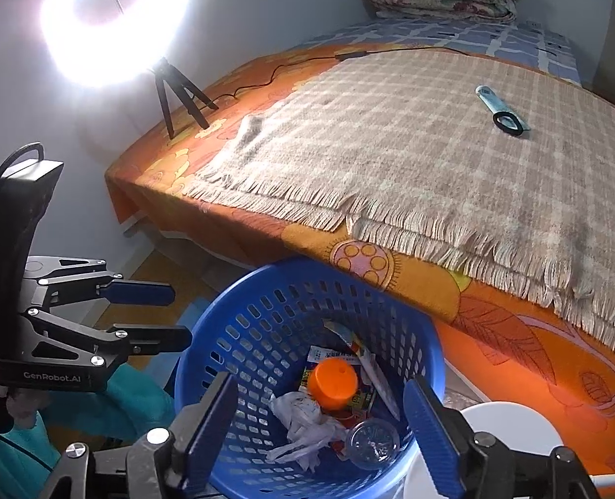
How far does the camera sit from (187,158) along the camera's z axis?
465 millimetres

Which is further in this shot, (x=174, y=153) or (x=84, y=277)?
(x=174, y=153)

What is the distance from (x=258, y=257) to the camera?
389 millimetres

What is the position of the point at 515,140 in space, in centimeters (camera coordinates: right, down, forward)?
(22.8, -13.3, 26.6)

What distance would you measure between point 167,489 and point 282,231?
0.233 meters

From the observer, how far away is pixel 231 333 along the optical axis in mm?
330

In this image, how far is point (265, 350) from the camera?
385 millimetres

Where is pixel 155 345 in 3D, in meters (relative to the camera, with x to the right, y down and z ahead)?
(-0.090, 0.053, 0.155)

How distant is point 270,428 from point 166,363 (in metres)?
0.316

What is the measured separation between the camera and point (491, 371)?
0.223 m

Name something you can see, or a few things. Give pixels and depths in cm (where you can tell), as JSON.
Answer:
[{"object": "crumpled white plastic bag", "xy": [301, 422], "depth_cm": 36.1}, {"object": "blue perforated basket", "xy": [237, 349], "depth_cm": 34.3}, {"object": "black ring", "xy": [503, 117]}, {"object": "clear plastic cup", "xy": [372, 442]}, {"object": "orange floral sheet", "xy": [513, 319], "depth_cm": 16.4}, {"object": "orange cup", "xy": [334, 384], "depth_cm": 34.3}]

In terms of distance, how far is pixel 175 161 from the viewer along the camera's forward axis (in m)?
0.481

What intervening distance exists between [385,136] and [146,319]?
2.329 ft

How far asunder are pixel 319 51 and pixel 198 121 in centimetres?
42.5

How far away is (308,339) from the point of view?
42.1 centimetres

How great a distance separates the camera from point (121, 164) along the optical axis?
65.7 centimetres

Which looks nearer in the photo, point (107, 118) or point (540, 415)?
point (540, 415)

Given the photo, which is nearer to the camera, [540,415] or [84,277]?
[540,415]
